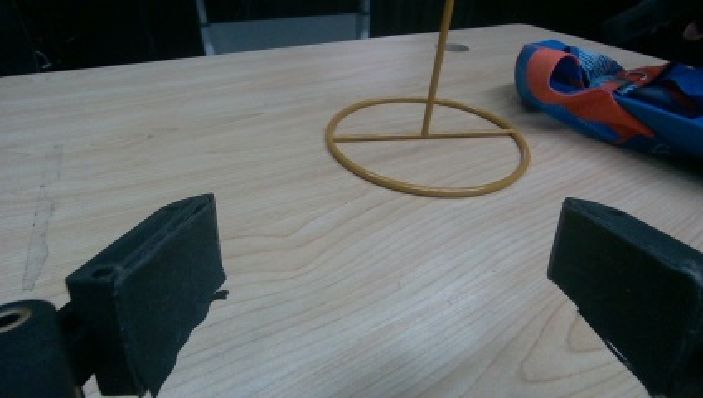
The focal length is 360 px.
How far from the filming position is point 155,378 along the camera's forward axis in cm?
6.6

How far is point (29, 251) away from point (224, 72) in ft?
0.938

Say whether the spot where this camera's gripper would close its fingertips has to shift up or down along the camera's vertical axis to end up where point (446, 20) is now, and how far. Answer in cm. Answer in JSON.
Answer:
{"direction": "up", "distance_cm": 12.6}

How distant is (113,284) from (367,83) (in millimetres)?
369

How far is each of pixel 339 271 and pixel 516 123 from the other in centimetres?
23.8

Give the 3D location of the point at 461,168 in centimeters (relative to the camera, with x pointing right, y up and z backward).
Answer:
(7.9, 2.2, -25.9)

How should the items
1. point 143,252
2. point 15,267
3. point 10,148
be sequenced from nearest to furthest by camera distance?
point 143,252
point 15,267
point 10,148

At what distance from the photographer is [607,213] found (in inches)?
3.26

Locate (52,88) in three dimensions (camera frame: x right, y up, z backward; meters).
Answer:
(-0.301, 0.111, -0.358)

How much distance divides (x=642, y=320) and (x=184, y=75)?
0.438m

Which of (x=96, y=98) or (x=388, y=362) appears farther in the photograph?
(x=96, y=98)

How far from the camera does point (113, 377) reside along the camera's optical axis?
0.199 feet

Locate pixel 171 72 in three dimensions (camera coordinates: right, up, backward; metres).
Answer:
(-0.204, 0.144, -0.406)

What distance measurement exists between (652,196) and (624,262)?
0.733 feet

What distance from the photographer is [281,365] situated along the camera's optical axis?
14.0 centimetres

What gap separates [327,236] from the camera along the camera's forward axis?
0.199 metres

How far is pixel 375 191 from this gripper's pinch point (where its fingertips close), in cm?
12.2

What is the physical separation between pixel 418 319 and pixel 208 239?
4.19 inches

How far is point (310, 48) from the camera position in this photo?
1.621ft

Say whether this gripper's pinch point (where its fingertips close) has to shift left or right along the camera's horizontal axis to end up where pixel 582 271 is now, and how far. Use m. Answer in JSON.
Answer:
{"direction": "right", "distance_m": 0.045}

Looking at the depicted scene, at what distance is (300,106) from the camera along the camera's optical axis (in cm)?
33.9

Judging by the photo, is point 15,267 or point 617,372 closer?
point 617,372

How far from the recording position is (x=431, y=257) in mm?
188

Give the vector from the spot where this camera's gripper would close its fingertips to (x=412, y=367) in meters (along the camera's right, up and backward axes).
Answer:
(0.014, -0.059, -0.027)

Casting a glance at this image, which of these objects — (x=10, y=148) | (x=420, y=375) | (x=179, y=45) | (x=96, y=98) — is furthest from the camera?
(x=179, y=45)

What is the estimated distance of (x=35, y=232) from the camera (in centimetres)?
19.4

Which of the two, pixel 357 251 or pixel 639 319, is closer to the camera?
pixel 639 319
